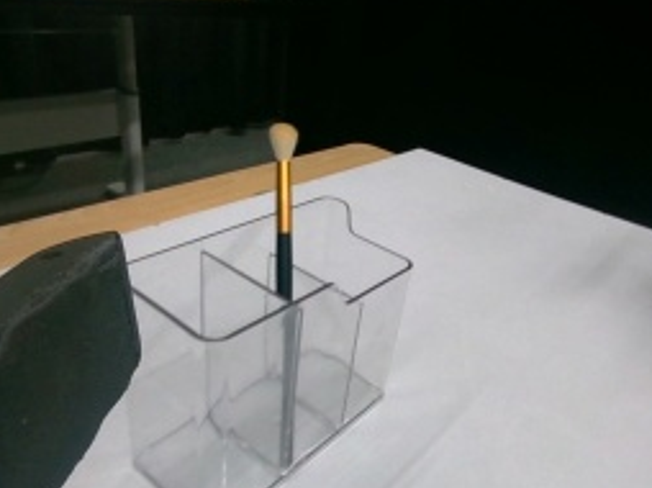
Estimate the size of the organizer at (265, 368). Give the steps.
Real size ≈ 14.5 cm
Edges: (132, 434), (367, 239)
Apparent size = sqrt((367 - 132)^2 + (434 - 239)^2) = 305 px
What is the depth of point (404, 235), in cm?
51.7
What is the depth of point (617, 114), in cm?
95.1
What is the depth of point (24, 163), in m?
2.022
